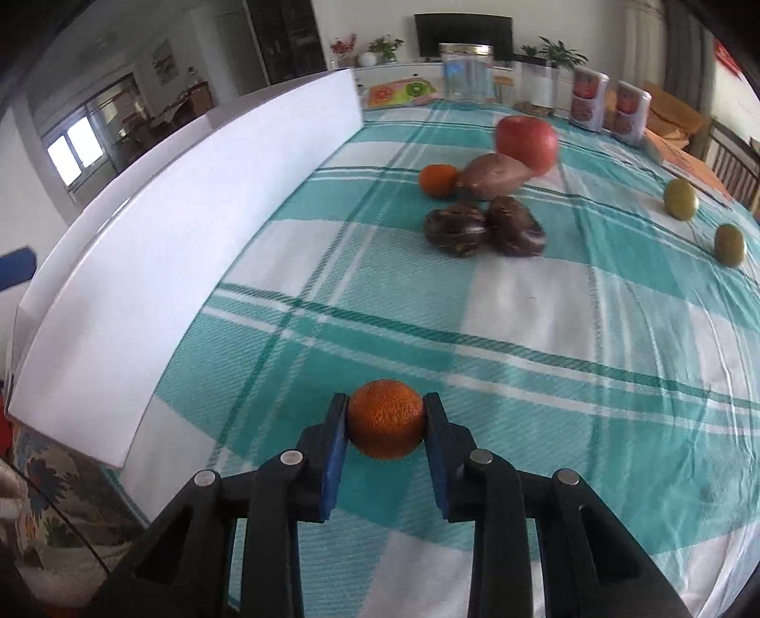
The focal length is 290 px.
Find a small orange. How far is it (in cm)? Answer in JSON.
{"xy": [386, 412], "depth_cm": 9.8}
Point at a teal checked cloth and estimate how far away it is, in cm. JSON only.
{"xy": [608, 357], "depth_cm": 12.5}
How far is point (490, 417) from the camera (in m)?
0.121
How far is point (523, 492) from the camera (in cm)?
6.2
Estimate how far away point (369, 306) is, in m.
0.167
